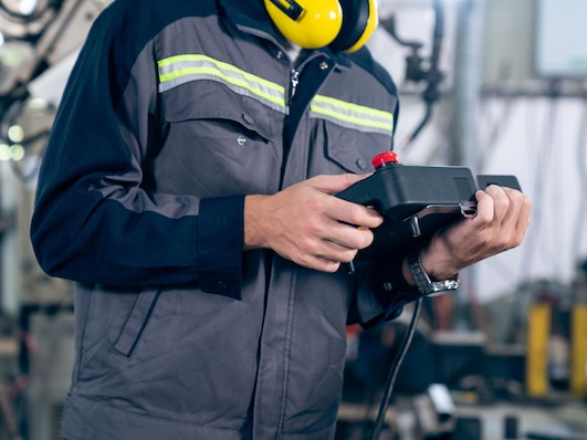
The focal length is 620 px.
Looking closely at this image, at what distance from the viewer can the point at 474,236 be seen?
2.81ft

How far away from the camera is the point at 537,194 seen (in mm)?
4350

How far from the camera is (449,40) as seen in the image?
4.19m

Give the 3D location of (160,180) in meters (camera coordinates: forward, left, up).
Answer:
(0.88, 0.19, 0.06)

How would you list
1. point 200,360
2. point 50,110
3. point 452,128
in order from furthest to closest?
1. point 452,128
2. point 50,110
3. point 200,360

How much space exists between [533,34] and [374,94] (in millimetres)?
3765

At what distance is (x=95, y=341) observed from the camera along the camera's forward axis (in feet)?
2.83

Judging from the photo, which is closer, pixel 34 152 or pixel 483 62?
pixel 34 152

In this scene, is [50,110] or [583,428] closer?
[50,110]

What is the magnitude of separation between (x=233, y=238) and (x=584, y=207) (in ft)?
13.9

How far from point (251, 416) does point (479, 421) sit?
4.90 feet

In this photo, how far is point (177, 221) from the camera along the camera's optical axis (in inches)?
31.3

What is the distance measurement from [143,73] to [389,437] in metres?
2.36

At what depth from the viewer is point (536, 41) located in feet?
13.9

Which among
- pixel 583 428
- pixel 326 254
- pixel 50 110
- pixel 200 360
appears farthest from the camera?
pixel 583 428

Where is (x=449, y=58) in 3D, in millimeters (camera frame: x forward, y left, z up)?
(4160, -1046, 1087)

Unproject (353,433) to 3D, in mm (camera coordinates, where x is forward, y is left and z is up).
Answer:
(2929, -281, -1008)

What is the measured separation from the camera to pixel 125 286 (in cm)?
86

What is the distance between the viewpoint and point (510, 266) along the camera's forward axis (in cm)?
442

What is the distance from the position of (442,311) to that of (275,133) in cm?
303

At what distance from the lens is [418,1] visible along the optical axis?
4126 mm

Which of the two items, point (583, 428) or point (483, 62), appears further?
point (483, 62)

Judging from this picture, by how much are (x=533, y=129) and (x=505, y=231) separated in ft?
12.6
